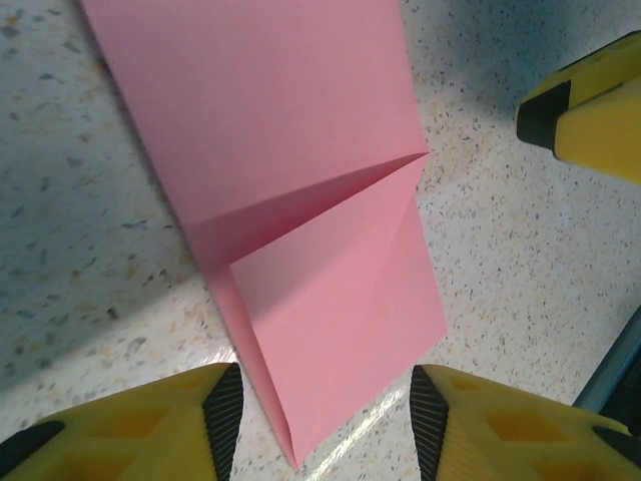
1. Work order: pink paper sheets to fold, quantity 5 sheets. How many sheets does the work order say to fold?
5 sheets
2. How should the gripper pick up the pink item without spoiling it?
Pinch it lightly near an edge so it doesn't crease or tear.
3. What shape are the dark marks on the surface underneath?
They are small, irregular flecks scattered across it.
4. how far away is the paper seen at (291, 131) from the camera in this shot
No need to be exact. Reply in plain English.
That's 14 centimetres.
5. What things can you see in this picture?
Folded pink paper, yellow and black gripper fingers, speckled surface
